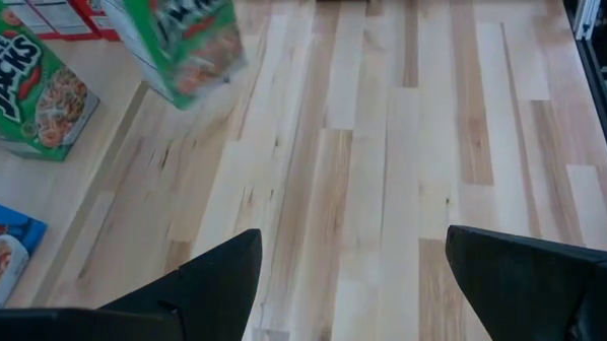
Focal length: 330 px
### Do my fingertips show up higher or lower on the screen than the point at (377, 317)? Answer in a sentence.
In the shot, the fingertips appear higher than the point at (377, 317).

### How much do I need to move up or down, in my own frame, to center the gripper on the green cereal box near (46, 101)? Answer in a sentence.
It's 3.1 centimetres up.

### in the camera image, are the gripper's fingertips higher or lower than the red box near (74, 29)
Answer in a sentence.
The gripper's fingertips are lower in the camera image.

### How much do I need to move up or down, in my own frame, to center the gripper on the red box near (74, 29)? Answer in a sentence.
It's 9.2 centimetres up.

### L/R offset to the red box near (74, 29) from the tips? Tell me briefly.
For the red box near (74, 29): 26.6 centimetres left.

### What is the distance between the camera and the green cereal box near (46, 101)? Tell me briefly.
Approximately 25.5 centimetres.

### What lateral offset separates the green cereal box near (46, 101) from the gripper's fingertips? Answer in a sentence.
It comes to 22.8 centimetres left.

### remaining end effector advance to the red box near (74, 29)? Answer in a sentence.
That'd be 27.0 centimetres.

